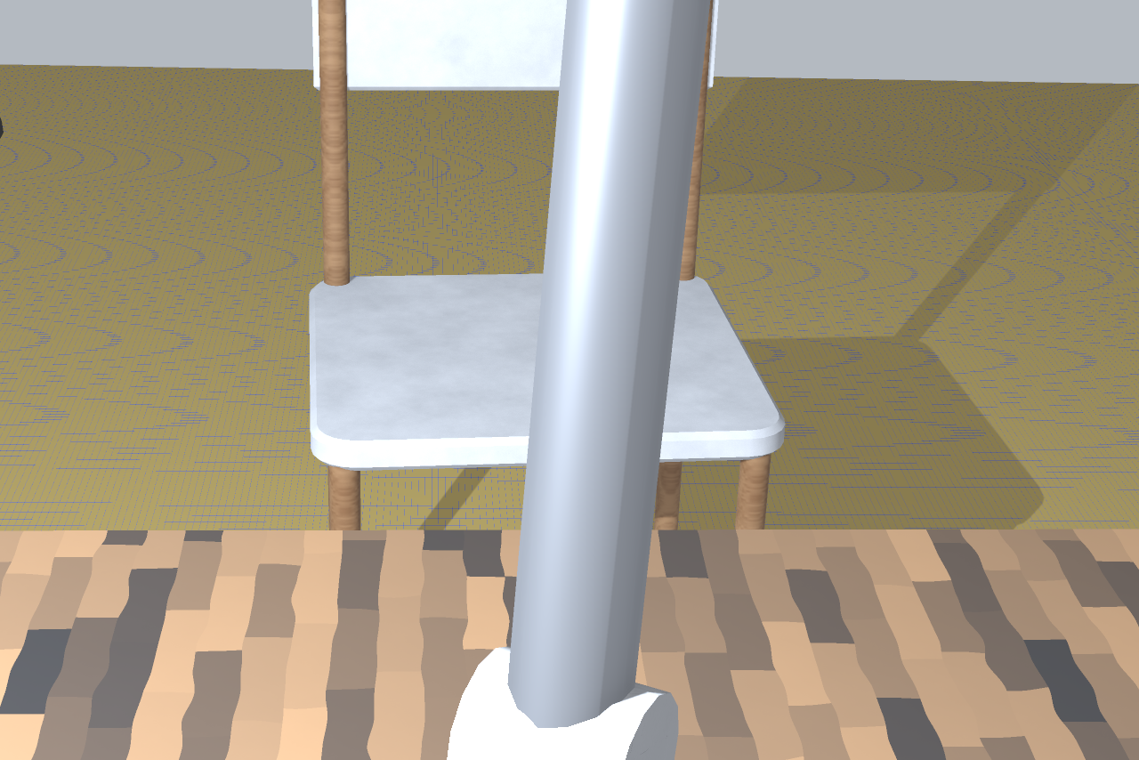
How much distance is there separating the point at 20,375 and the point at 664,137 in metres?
2.460

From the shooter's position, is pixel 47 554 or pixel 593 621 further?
pixel 47 554

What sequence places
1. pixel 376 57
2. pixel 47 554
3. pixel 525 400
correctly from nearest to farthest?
pixel 47 554
pixel 525 400
pixel 376 57

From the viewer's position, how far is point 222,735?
0.947m

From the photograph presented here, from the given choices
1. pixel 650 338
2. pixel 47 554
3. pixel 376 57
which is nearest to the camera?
pixel 650 338

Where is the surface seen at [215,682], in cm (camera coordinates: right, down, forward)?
(-19.0, 16.3, 99.1)

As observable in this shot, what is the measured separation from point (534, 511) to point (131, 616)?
52.7cm

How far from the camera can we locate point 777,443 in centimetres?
170.2

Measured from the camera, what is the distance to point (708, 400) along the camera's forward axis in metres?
1.743

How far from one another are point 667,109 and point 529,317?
4.511 feet

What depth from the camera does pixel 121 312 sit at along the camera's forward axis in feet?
10.139

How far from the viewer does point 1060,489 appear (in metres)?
2.613

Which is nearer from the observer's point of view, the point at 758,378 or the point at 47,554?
the point at 47,554

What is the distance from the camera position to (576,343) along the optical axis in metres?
0.564

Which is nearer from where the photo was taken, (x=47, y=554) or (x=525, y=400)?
(x=47, y=554)

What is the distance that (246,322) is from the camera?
3.070 meters

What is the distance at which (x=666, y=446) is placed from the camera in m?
1.674

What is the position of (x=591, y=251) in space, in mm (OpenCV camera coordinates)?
(7, -39, 555)

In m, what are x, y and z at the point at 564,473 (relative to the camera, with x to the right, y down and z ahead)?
(-0.002, 0.029, 0.577)

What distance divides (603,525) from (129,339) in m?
2.517

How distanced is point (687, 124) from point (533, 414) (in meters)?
0.105

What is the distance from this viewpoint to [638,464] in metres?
0.580

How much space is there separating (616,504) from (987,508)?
81.00 inches
